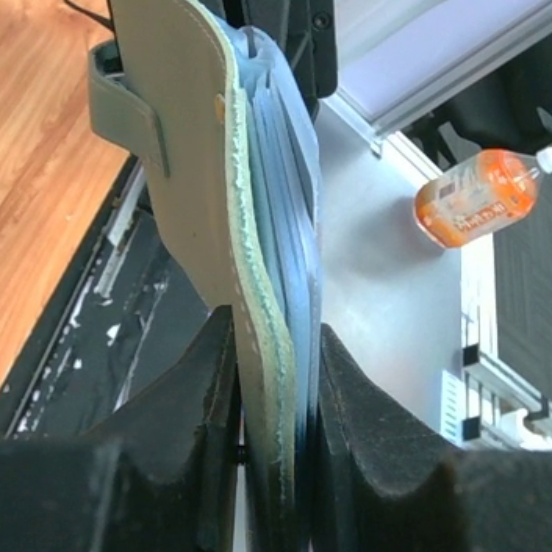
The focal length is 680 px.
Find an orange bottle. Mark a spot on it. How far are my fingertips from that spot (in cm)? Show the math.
Where the fingertips would meet: at (276, 321), depth ~ 14.9 cm
Orange bottle: at (480, 194), depth ~ 91.0 cm
Forward = object depth - fingertip depth = 91.0 - 14.9 = 76.1 cm
Right of the fingertips ~ 27.2 cm
Down from the fingertips ~ -7.6 cm
Total distance = sqrt(forward**2 + right**2 + down**2) = sqrt(76.1**2 + 27.2**2 + (-7.6)**2) = 81.2 cm
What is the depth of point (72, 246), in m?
0.562
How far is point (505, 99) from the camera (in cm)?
263.0
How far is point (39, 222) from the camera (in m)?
0.548
